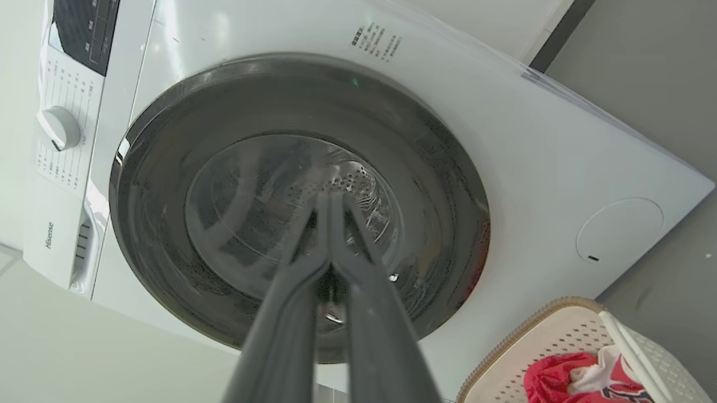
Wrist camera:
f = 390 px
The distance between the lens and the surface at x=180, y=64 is 417 millimetres.
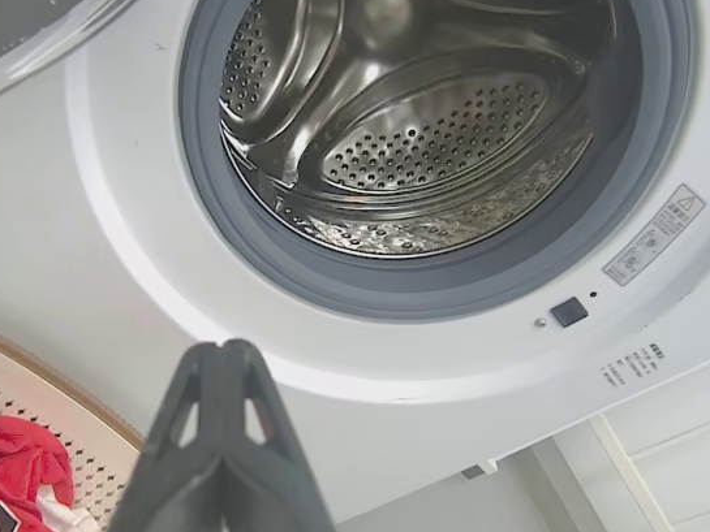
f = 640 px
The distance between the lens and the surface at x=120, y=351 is 551 millimetres.
